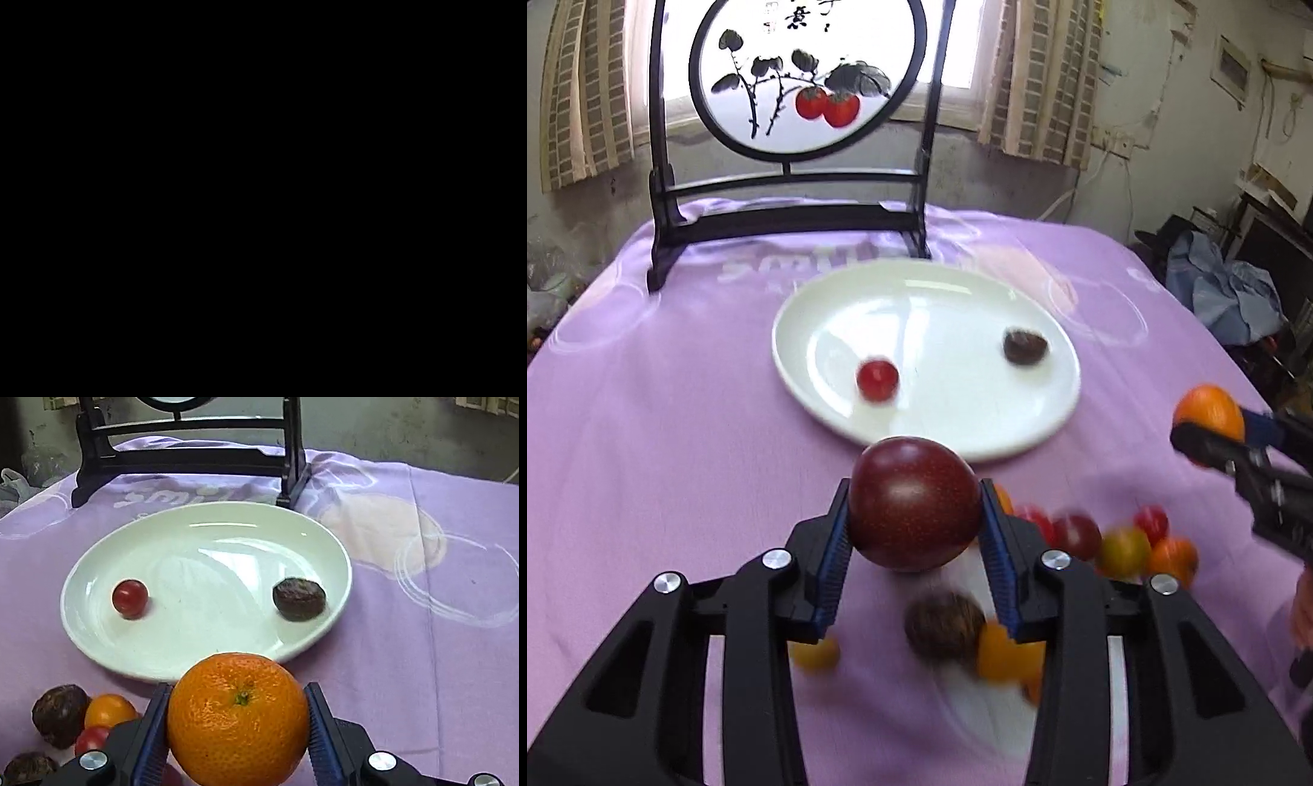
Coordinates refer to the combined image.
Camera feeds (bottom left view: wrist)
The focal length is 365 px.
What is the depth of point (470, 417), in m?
0.783
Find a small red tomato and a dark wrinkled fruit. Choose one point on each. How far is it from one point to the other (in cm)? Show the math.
Small red tomato: pixel (129, 598), depth ≈ 29.5 cm
Dark wrinkled fruit: pixel (299, 600), depth ≈ 27.5 cm
Offset across the image ≈ 13.7 cm
Depth offset = 29.5 − 27.5 = 2.0 cm
Straight-line distance = √(offset across the image² + depth offset²) = √(13.7² + 2.0²) = 13.8 cm
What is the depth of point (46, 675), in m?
0.268
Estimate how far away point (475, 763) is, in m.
0.179
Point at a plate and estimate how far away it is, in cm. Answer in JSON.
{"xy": [96, 576], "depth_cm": 34.4}
